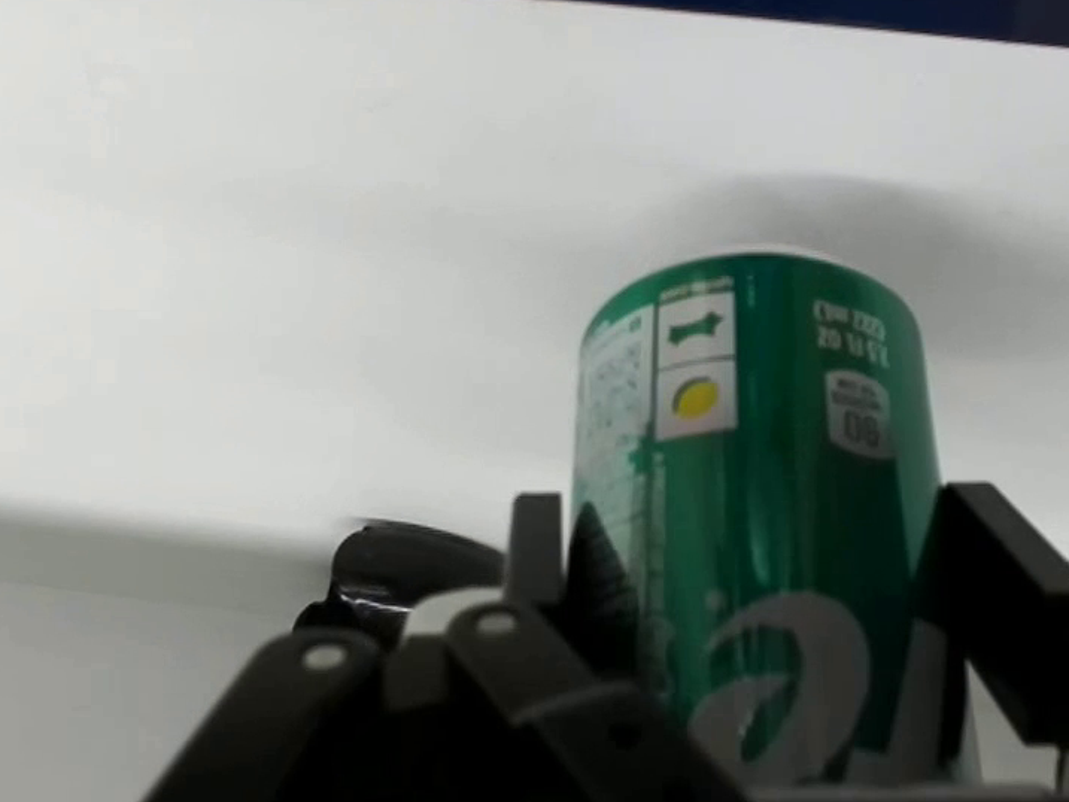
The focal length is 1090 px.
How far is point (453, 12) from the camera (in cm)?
18.4
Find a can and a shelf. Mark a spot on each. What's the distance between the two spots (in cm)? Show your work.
Can: pixel (761, 503), depth ≈ 14.2 cm
Shelf: pixel (263, 278), depth ≈ 25.5 cm
Gap in the image plane ≈ 10.5 cm
Depth gap = 25.5 − 14.2 = 11.3 cm
Total distance = √(gap in the image plane² + depth gap²) = √(10.5² + 11.3²) = 15.4 cm
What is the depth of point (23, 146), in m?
0.226
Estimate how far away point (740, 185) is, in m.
0.210
